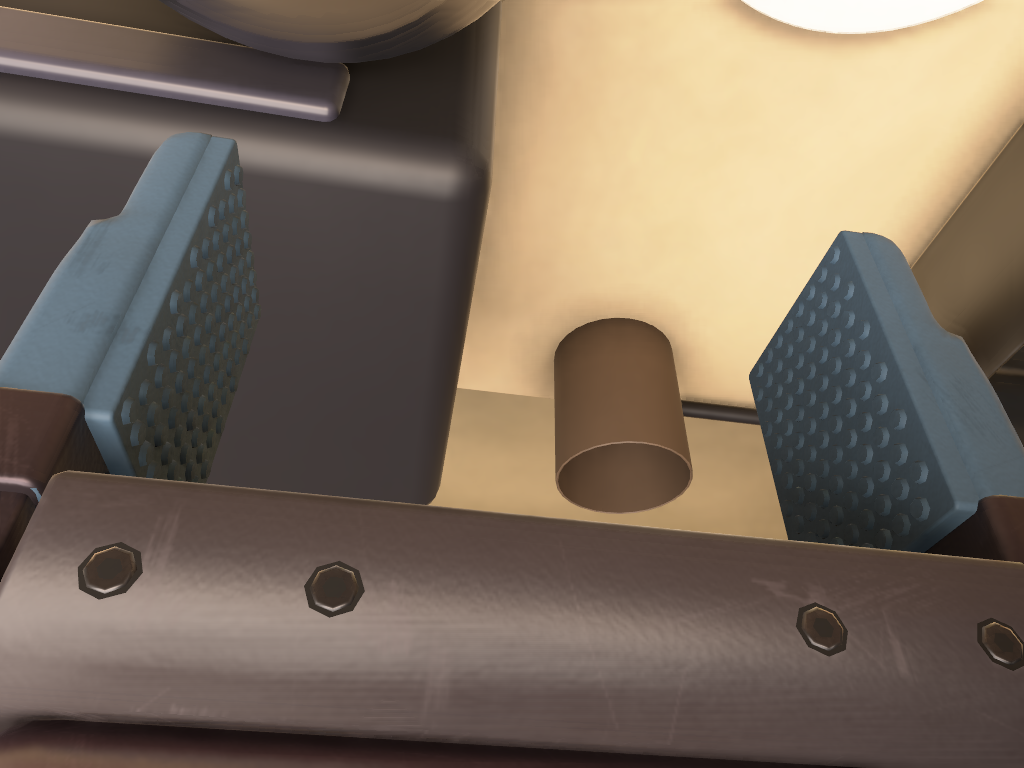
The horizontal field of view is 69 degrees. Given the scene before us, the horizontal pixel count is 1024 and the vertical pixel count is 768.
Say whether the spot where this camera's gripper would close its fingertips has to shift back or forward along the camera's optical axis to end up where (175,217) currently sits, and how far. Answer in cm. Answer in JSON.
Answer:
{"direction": "back", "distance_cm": 3.3}

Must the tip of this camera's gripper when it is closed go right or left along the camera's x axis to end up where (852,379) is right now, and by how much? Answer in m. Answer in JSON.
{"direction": "right", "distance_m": 0.048}

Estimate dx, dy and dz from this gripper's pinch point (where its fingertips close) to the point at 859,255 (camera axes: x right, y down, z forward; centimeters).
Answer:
(5.1, -0.1, -1.3)

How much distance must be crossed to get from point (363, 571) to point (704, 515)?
4.107 feet

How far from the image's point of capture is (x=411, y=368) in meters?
0.358

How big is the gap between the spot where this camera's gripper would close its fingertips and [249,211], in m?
0.195

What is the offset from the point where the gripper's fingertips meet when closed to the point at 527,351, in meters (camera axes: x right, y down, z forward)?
(0.011, -0.010, 0.548)

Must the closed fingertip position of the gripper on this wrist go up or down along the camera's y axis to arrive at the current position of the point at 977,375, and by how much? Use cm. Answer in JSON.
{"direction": "down", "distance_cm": 1.8}

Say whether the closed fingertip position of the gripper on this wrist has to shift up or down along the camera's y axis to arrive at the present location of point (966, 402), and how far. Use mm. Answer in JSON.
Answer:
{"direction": "down", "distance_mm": 22}

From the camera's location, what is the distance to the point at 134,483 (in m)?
0.065

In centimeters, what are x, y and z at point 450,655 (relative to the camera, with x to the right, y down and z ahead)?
(-0.5, 2.2, 6.0)

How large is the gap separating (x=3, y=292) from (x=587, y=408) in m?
0.393

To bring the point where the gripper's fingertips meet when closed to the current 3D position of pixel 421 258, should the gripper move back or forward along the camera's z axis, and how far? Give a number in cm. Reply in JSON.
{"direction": "forward", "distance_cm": 17.4}

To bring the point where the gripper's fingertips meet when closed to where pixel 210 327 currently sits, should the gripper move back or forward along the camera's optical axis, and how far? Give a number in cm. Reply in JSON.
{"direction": "back", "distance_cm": 2.4}

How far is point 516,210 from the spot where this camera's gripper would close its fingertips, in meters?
0.439

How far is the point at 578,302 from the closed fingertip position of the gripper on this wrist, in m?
0.504

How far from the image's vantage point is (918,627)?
0.225ft

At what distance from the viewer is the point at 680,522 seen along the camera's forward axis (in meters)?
1.235

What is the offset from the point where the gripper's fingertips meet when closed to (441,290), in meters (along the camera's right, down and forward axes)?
(-0.034, -0.021, 0.189)

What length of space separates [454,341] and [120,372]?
0.272m
